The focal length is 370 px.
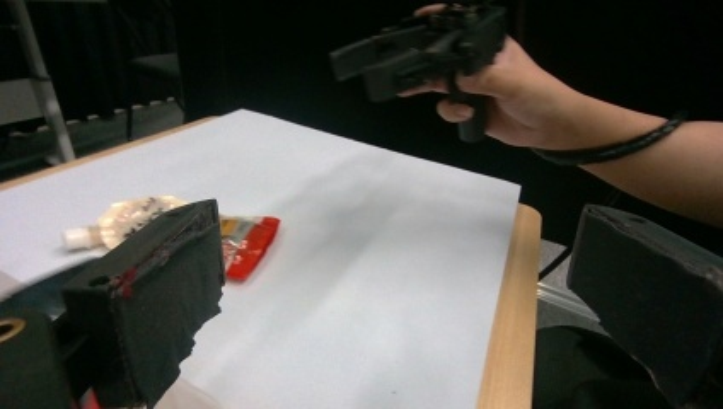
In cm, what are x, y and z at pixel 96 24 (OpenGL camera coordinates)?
(-141.6, 96.3, -195.8)

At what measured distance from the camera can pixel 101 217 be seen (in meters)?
0.35

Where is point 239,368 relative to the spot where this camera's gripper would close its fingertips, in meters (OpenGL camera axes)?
(-0.091, -0.102, -0.133)

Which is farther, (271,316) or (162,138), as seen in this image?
(162,138)

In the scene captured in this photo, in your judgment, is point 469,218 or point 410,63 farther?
point 469,218

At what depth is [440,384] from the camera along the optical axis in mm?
255

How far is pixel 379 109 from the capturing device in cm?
129.6

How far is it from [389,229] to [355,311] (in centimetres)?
12.7

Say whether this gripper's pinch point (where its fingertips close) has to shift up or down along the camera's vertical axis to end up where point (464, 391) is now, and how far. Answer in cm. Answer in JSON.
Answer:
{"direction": "down", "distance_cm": 12.0}

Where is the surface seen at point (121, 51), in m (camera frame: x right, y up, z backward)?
(-1.383, 0.884, -2.117)

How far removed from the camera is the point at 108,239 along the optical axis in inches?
12.90

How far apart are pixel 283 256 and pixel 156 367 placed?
28.7 cm

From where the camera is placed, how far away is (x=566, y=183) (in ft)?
3.80

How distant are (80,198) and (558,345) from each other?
20.08 inches

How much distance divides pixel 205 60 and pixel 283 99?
1.104 feet

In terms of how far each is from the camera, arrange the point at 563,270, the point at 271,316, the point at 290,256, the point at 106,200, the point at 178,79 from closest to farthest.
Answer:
the point at 271,316 → the point at 290,256 → the point at 106,200 → the point at 563,270 → the point at 178,79

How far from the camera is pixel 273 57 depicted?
1406mm

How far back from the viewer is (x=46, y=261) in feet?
1.02

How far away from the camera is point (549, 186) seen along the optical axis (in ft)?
3.87

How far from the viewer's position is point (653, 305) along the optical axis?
0.07 meters

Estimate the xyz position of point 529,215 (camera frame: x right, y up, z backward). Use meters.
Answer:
(0.230, -0.014, -0.507)

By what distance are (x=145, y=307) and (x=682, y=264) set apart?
0.09m

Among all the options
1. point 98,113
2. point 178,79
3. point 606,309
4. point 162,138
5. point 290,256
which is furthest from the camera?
point 98,113

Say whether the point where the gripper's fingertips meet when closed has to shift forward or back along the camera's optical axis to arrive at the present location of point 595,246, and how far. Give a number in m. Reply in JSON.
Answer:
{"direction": "back", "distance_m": 0.030}

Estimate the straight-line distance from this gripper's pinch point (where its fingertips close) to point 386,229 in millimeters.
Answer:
296

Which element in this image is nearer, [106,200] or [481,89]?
[481,89]

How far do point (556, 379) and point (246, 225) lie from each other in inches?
12.20
